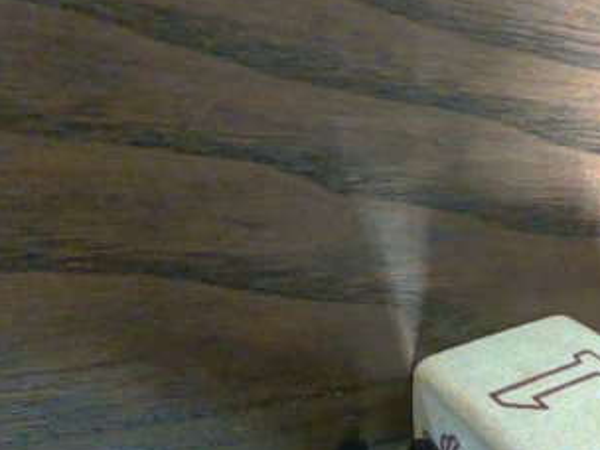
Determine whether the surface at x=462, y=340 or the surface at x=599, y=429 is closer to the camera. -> For the surface at x=462, y=340 versus the surface at x=599, y=429, closer to the camera is the surface at x=599, y=429.
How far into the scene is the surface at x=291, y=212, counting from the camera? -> The picture puts the surface at x=291, y=212 at a depth of 8.0 cm.
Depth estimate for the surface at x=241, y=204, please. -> The distance between the lens and the surface at x=241, y=204 is 7.8 cm.
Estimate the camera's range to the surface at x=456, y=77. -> The camera is separated from the surface at x=456, y=77 by 8.3 cm.
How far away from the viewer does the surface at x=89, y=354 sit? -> In this image, the depth of the surface at x=89, y=354 is roughly 7.6 cm.
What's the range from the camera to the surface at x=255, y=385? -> The camera is separated from the surface at x=255, y=385 by 8.5 cm.
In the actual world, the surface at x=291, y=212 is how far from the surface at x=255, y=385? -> The vector from the surface at x=291, y=212 to the surface at x=255, y=385 has a length of 2.4 cm.
